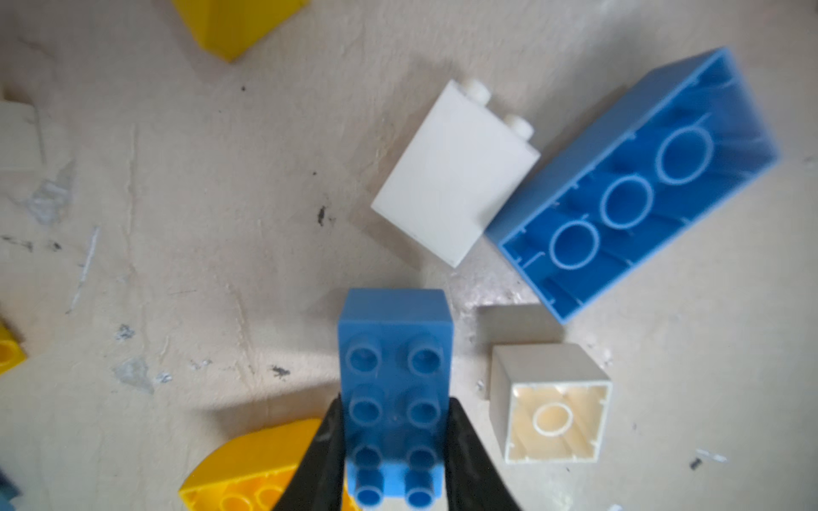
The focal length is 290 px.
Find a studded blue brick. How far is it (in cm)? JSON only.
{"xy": [396, 327], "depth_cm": 7.7}
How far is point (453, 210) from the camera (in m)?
0.083
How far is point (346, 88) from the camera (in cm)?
8.9
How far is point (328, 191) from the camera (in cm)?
9.8
